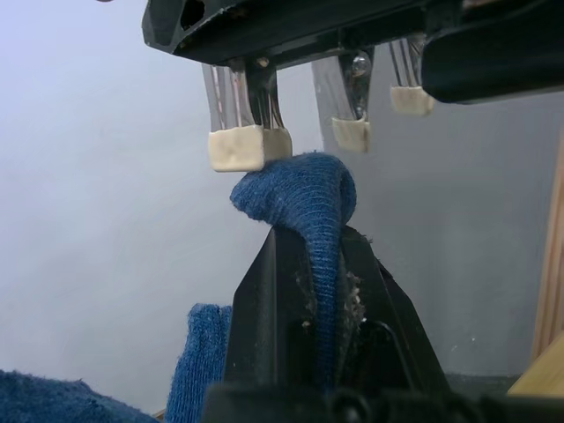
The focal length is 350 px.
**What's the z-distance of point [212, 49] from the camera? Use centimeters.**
8.0

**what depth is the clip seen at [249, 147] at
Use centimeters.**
9.6

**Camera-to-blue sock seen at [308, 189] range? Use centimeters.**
8.3

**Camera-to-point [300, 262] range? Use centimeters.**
7.3

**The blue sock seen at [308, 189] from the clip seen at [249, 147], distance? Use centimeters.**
2.4

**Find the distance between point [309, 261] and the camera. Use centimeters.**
7.3

